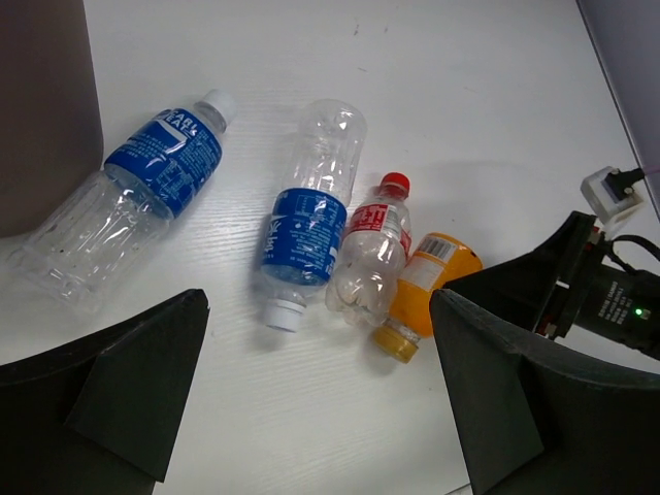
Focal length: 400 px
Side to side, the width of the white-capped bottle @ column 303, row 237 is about six centimetres.
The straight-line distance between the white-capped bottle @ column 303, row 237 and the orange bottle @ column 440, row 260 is thirteen centimetres.
